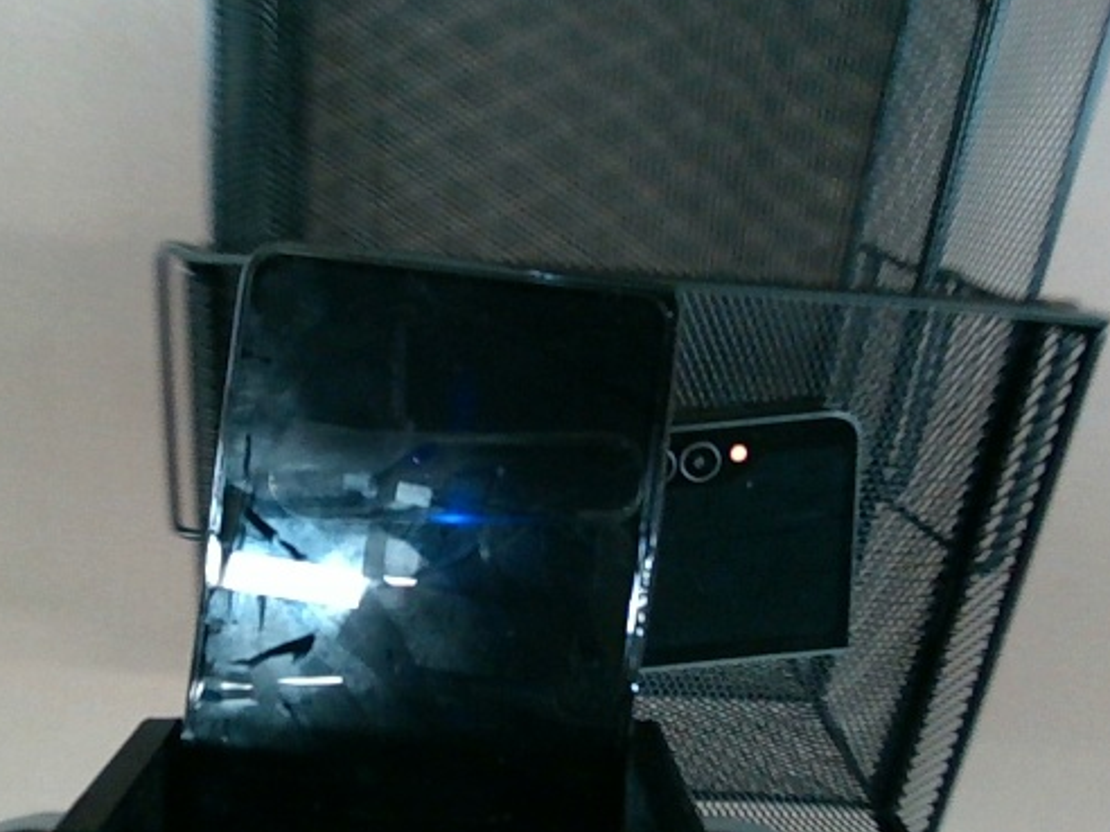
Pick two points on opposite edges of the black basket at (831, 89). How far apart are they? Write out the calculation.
True span ≈ 24.5 cm
Edge pixels: (215, 94), (1090, 94)
Span in pixels = 1090 − 215 = 875 px
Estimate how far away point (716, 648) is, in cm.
27.7
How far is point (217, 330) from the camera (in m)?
0.245
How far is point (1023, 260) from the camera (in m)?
0.267
